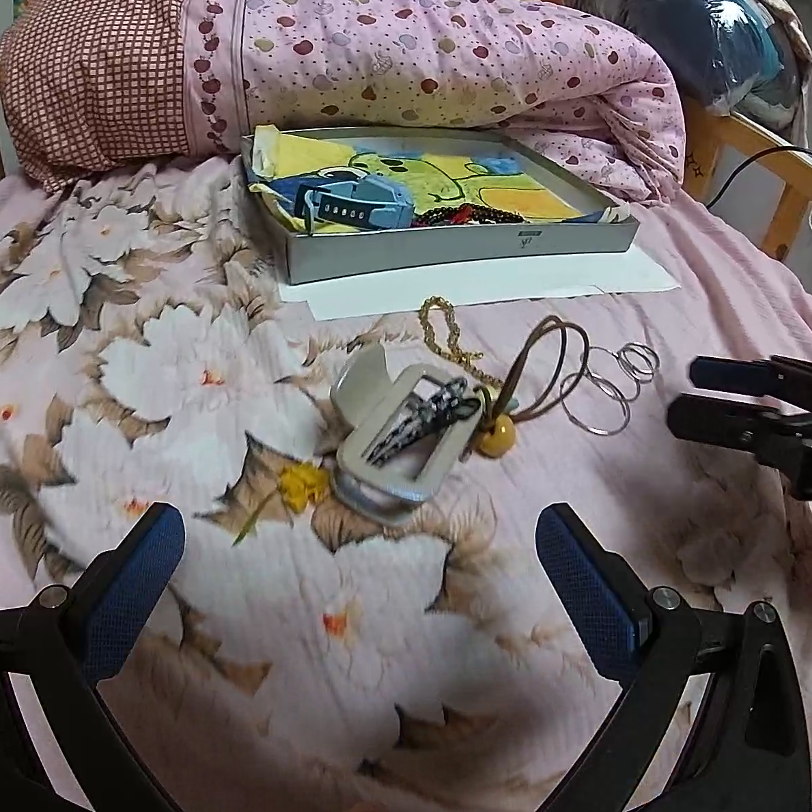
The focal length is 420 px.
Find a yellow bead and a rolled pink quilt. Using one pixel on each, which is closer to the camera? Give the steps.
Yellow bead: pixel (498, 436), depth ≈ 17.0 cm
Rolled pink quilt: pixel (354, 50), depth ≈ 32.3 cm
Comparison: 17.0 < 32.3
Closer: yellow bead
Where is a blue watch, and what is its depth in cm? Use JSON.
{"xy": [354, 203], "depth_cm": 26.1}
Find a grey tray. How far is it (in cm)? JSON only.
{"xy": [457, 247], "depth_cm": 27.7}
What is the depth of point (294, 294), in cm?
25.3
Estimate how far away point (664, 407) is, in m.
0.205
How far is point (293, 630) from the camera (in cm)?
11.7
